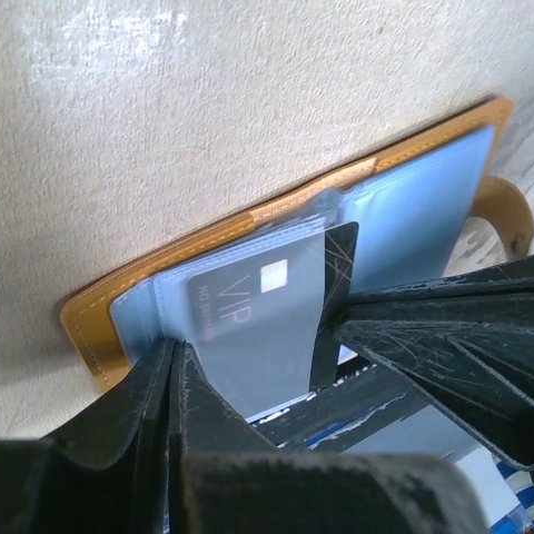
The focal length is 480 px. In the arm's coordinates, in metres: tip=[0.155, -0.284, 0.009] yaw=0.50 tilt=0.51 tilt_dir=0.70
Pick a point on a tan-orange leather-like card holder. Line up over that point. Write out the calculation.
Tan-orange leather-like card holder: pixel (91, 328)
Spot straight below the gripper: (162, 335)
Error right in the image ≈ -0.023 m
Error up in the image ≈ 0.021 m
Image right, in the arm's axes = (cos(yaw), sin(yaw)) = (cos(0.50), sin(0.50)) = (0.878, 0.479)
Image up, in the arm's axes = (-sin(yaw), cos(yaw)) = (-0.479, 0.878)
Move = error right × image right + error up × image up = -0.023 × (0.878, 0.479) + 0.021 × (-0.479, 0.878) = (-0.030, 0.007) m
Target = tip + move = (0.155, -0.284) + (-0.030, 0.007) = (0.125, -0.277) m
Distance to move = √((-0.030)² + 0.007²) = 0.031 m
Lined up already (within 0.02 m)? 0.031 ≥ 0.02, so no
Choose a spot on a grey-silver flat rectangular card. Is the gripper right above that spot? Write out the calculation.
Grey-silver flat rectangular card: pixel (241, 328)
Spot straight below the gripper: (162, 335)
Error right in the image ≈ 0.022 m
Error up in the image ≈ 0.001 m
Image right, in the arm's axes = (cos(yaw), sin(yaw)) = (cos(0.50), sin(0.50)) = (0.878, 0.479)
Image up, in the arm's axes = (-sin(yaw), cos(yaw)) = (-0.479, 0.878)
Move = error right × image right + error up × image up = 0.022 × (0.878, 0.479) + 0.001 × (-0.479, 0.878) = (0.019, 0.011) m
Target = tip + move = (0.155, -0.284) + (0.019, 0.011) = (0.174, -0.273) m
Distance to move = √(0.019² + 0.011²) = 0.022 m
Lined up (within 0.02 m)? 0.022 ≥ 0.02, so no
